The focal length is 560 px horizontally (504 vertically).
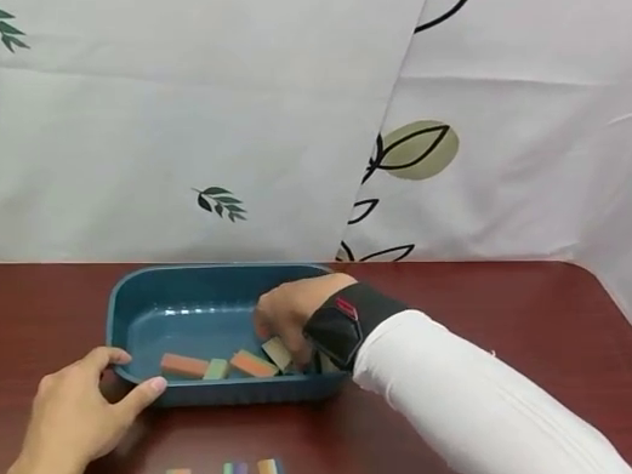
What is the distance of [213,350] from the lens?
21.92 inches

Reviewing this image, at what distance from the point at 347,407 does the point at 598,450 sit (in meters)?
0.287

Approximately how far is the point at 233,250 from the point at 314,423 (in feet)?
0.828

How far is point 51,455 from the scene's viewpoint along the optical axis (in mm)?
349

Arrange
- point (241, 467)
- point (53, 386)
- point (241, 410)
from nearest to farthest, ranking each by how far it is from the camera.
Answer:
point (53, 386) < point (241, 467) < point (241, 410)

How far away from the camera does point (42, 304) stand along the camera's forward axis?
2.144 ft

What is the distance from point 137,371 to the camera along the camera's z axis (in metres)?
0.515

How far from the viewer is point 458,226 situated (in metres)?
0.688

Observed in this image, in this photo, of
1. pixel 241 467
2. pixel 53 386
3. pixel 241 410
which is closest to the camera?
pixel 53 386

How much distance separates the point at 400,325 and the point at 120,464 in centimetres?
27.8

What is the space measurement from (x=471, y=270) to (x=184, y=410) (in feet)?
1.372

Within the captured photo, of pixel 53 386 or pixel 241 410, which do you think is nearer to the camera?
pixel 53 386

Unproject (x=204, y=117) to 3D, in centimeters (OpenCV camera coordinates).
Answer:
(-10.7, -12.5, 54.9)

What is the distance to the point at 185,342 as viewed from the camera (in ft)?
1.838

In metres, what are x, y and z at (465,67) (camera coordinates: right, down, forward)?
(0.136, -0.172, 0.573)

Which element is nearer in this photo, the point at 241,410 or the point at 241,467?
the point at 241,467

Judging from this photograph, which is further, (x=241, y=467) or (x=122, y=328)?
(x=122, y=328)

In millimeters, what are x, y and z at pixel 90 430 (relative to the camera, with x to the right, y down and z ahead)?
(-160, 151, 368)

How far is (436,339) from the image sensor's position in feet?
1.224

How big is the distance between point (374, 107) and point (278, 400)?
1.056 feet

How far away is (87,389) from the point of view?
393 mm

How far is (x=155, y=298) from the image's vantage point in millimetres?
575

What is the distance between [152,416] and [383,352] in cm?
24.7
